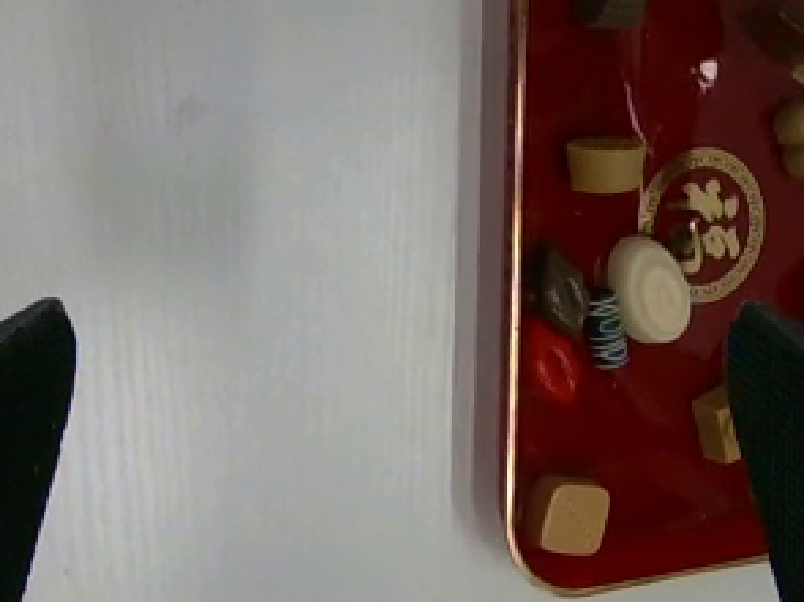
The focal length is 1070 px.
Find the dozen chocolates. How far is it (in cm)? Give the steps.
Position in the image: (652, 287)
Edges: (630, 238), (669, 343)
Span in the image = √((669 - 630)² + (343 - 238)²) = 112 px
Real span ≈ 3.8 cm
Distance from the camera = focal length · real span / span in the image = 1070 · 3.8 / 112 = 36.3 cm
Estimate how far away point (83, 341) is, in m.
0.300
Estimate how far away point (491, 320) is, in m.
0.351
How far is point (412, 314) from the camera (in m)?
0.340
